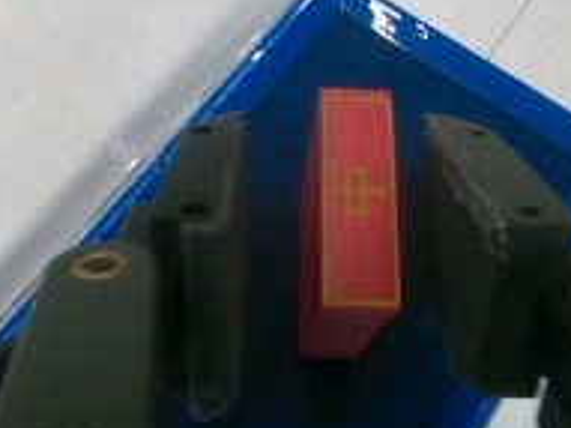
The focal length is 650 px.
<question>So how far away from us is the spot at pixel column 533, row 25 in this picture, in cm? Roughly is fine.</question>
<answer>17</answer>
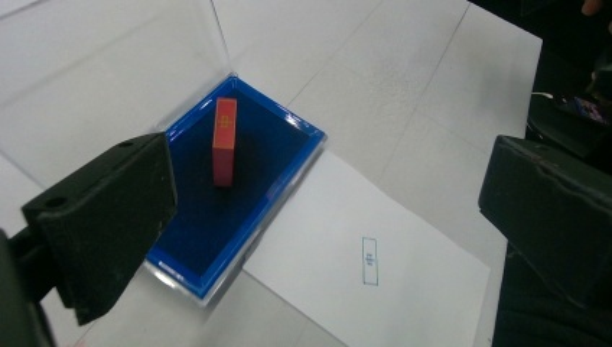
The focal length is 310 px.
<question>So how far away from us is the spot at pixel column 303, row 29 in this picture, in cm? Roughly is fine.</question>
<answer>31</answer>
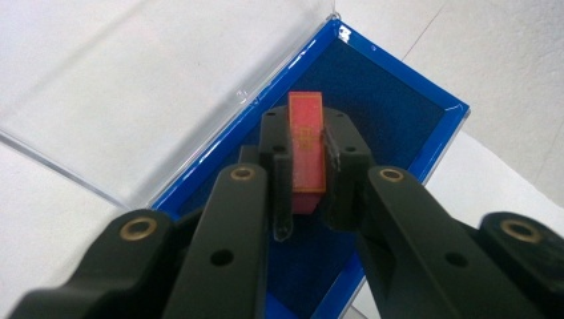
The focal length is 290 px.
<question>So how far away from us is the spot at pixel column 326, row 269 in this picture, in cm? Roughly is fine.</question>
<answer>11</answer>
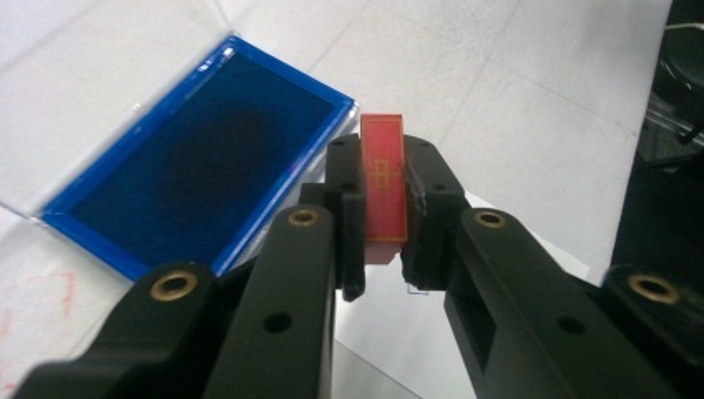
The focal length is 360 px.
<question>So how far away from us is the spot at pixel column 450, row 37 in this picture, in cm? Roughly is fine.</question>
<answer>25</answer>
